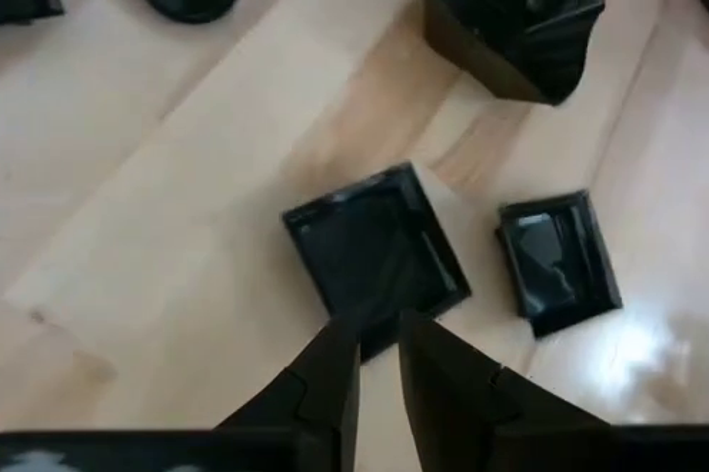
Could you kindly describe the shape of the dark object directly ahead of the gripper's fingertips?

It is square, with a raised rim around its edges.

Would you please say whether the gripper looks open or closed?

The gripper looks nearly closed, with just a narrow gap between its fingertips.

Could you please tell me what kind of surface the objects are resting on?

A light wooden surface

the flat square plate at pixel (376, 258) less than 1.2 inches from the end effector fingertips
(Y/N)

N

